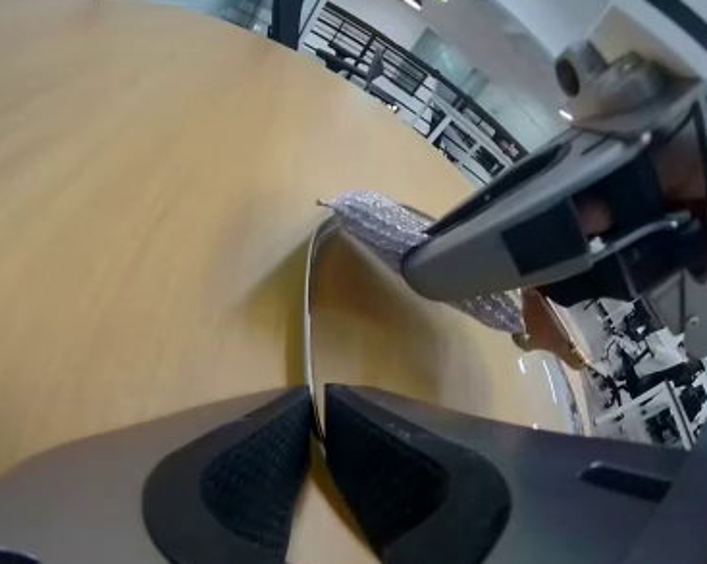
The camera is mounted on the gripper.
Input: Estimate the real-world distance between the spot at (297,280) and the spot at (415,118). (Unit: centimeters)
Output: 380.6 centimeters
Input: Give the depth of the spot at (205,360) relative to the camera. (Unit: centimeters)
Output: 10.2 centimeters
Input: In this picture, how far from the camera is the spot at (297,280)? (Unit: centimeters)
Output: 15.4 centimeters
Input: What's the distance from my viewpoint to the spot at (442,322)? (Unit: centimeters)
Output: 21.3 centimeters
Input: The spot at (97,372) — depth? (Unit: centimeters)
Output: 7.5 centimeters
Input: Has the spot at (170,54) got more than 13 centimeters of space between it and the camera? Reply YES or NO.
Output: YES
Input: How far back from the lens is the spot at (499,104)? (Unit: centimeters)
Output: 392.7 centimeters
